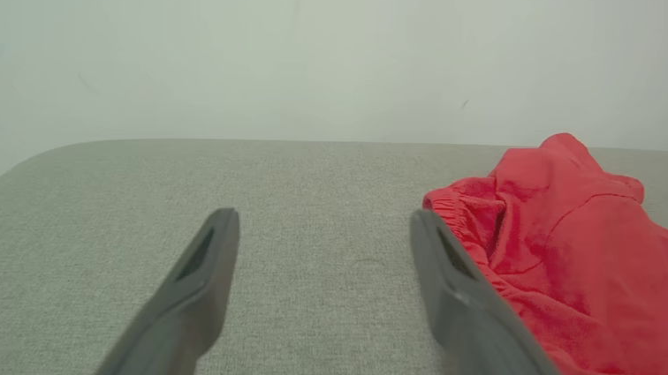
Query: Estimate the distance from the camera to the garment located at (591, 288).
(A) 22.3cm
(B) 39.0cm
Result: A
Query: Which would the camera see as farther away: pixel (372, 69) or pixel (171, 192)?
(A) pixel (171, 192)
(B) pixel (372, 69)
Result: B
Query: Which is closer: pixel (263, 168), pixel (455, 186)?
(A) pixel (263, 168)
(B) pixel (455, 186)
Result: B
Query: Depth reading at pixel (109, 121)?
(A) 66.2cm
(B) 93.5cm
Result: A
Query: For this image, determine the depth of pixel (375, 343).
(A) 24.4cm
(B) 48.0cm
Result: A
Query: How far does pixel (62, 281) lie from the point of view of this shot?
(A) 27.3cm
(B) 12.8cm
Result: A
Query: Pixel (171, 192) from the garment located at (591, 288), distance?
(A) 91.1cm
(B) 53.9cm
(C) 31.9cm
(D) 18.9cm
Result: C
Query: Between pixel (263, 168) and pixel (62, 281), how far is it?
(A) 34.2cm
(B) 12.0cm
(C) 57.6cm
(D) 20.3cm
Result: D
